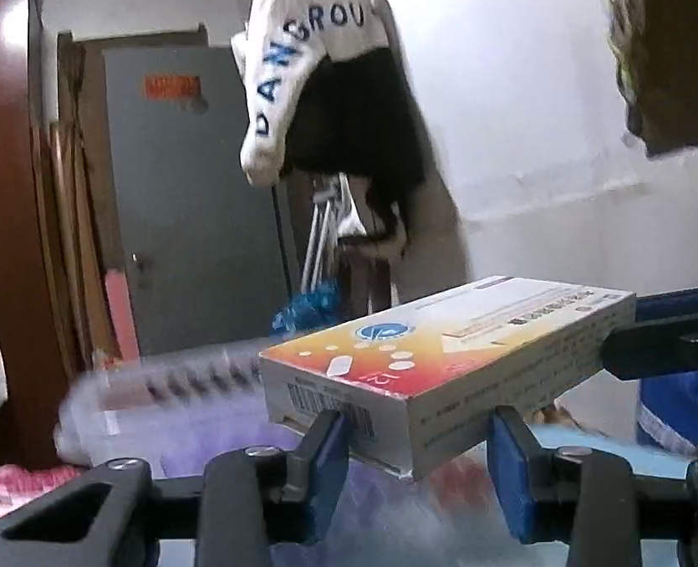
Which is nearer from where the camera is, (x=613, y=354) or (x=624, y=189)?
(x=613, y=354)

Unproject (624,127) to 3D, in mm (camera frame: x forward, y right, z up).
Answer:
(960, 462, 267)

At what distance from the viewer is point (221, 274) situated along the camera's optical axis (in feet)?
9.450

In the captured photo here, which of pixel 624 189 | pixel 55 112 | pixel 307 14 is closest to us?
pixel 624 189

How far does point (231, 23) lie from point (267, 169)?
2044mm

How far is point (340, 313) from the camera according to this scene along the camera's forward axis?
2.018 metres

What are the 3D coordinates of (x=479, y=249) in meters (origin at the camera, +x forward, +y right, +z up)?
(1.430, 0.303, 0.079)

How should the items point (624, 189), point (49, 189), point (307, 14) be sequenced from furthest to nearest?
point (49, 189), point (307, 14), point (624, 189)

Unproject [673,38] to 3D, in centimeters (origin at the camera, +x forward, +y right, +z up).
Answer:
(56.3, 34.1, 26.4)

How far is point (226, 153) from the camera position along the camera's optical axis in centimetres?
288.7

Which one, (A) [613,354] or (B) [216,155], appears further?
(B) [216,155]

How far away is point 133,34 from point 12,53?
80.6 cm

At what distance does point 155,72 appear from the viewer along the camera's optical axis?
2.746 m

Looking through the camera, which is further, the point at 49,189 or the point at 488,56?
the point at 49,189

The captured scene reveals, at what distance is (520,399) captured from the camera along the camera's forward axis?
0.160 meters

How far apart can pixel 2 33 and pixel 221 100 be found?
111.3cm

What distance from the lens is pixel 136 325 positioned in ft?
8.914

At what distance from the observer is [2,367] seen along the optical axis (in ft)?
7.144

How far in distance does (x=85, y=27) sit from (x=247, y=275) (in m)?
1.564

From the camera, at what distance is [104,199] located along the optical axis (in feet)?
9.003

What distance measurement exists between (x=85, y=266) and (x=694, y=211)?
2509 mm

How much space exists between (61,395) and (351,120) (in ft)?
5.471

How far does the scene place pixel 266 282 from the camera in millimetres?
2968
